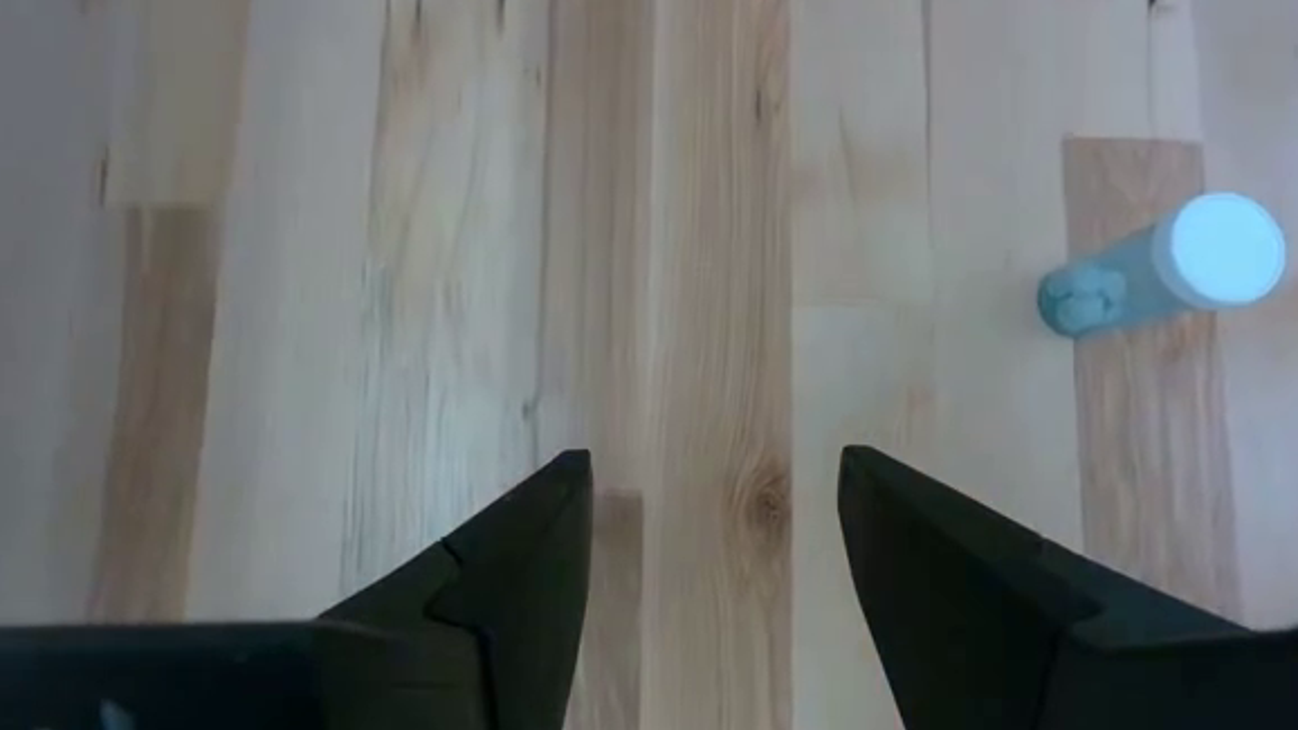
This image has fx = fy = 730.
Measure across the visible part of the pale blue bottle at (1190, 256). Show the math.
Actual size ≈ 6.2 cm
Edges: (1041, 286), (1283, 238)
Apparent size = √((1283 - 1041)² + (286 - 238)²) = 247 px
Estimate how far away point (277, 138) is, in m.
0.228
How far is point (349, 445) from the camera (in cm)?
21.5
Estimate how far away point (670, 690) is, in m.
0.208
